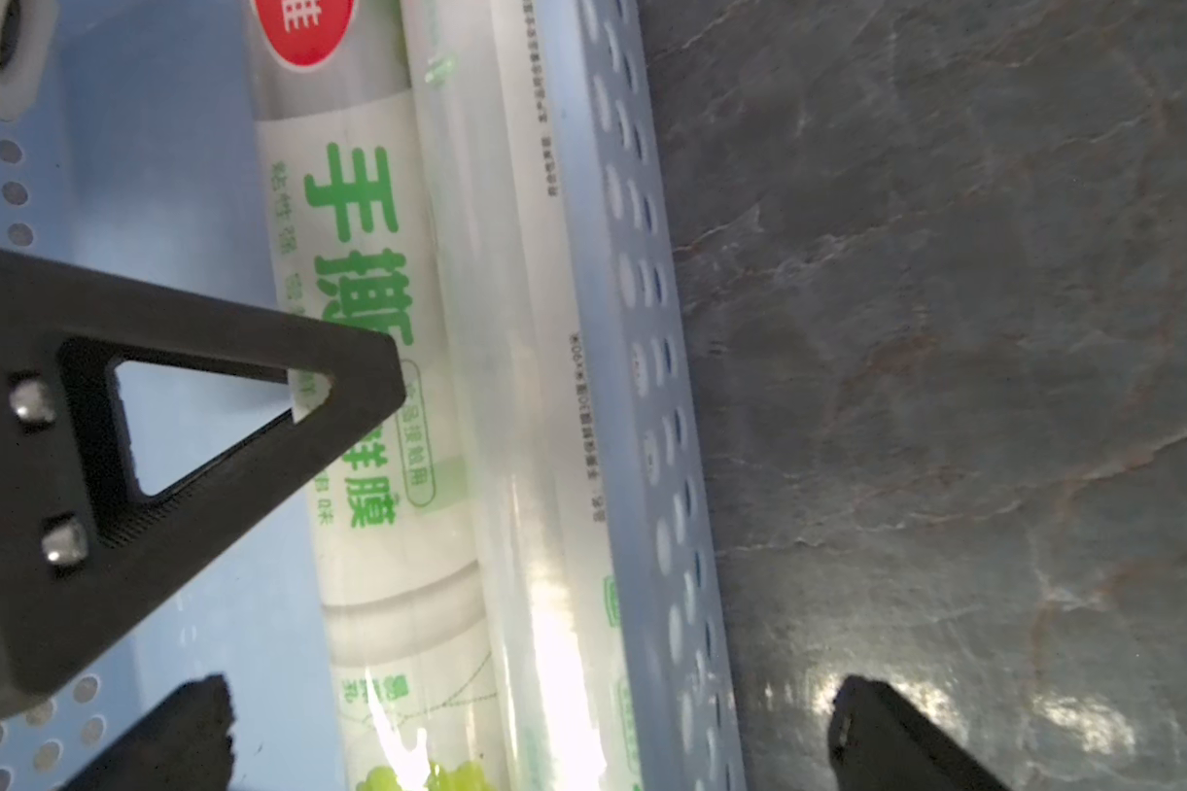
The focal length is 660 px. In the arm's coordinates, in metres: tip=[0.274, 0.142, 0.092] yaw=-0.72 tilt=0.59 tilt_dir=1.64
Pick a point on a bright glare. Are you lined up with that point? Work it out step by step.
Bright glare: at (1082, 726)
Going straight down, the gripper lands at: (599, 632)
Error right in the picture ≈ 0.087 m
Error up in the picture ≈ -0.021 m
Picture right, in the arm's axes = (cos(yaw), sin(yaw)) = (cos(-0.72), sin(-0.72)) = (0.752, -0.659)
Picture up, in the arm's axes = (-sin(yaw), cos(yaw)) = (0.659, 0.752)
Move = error right × picture right + error up × picture up = 0.087 × (0.752, -0.659) + (-0.021) × (0.659, 0.752) = (0.052, -0.073) m
New position = tip + move = (0.274, 0.142) + (0.052, -0.073) = (0.326, 0.069) m
Length of the move = √(0.052² + (-0.073)²) = 0.090 m
Lined up (within 0.02 m)? 0.090 ≥ 0.02, so no
